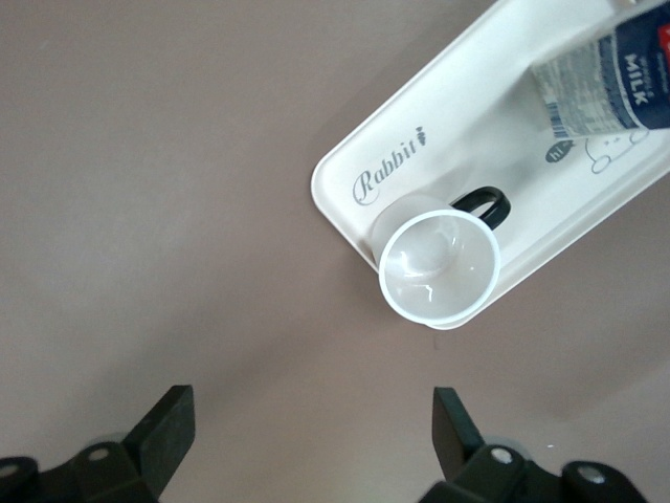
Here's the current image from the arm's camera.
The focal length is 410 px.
Is the black handle farther from the gripper's fingertips than 140mm, taking the shortest straight path? (Y/N) -> Y
Would moving right or moving left take the gripper away from the tray at <464, 128>? -> left
Given a maximum fingertip travel of 100mm, is the cup out of reach of the gripper? (Y/N) -> Y
To reach the tray at <464, 128>, which vertical direction in the picture must the cup travel? -> up
Can you tell me whether moving the gripper 99mm forward would leave its fingertips short of the tray at <464, 128>? (Y/N) -> Y
